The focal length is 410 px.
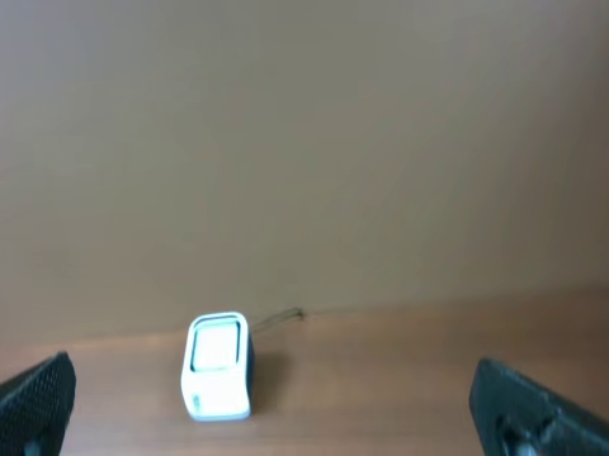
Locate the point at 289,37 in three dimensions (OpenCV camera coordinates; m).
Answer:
(-0.019, -0.238, 0.511)

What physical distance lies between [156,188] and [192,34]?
223mm

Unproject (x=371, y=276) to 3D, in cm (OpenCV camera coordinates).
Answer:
(10.6, 7.9, 67.4)

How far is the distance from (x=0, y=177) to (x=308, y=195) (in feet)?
1.57

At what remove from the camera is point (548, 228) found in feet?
2.06

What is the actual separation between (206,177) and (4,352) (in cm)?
56.0

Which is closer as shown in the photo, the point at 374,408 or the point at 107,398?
the point at 374,408

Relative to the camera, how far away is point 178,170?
1.940ft

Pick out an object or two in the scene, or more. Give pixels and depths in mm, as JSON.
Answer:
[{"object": "scanner", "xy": [217, 367], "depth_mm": 551}]

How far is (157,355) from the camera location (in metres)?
0.69

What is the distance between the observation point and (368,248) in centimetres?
65.0

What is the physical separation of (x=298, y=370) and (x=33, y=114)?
21.05 inches

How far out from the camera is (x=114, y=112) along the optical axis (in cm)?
55.2

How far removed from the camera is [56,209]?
2.044ft

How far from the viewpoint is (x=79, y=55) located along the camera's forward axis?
518 mm

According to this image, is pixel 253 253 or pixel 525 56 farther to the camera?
pixel 253 253

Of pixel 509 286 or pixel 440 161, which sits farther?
pixel 509 286

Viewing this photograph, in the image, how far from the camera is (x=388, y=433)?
50.8 centimetres
